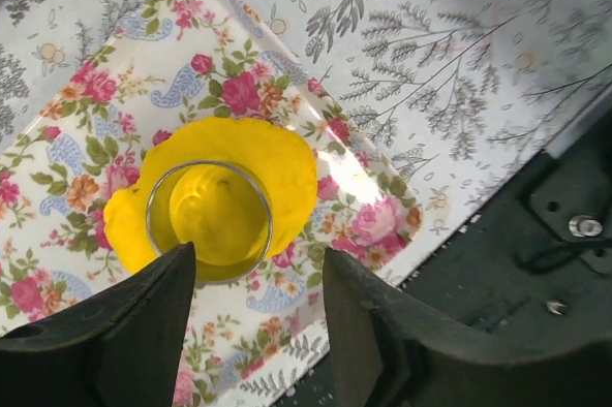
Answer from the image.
The flat yellow dough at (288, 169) lies roughly 13 cm from the fingertips.
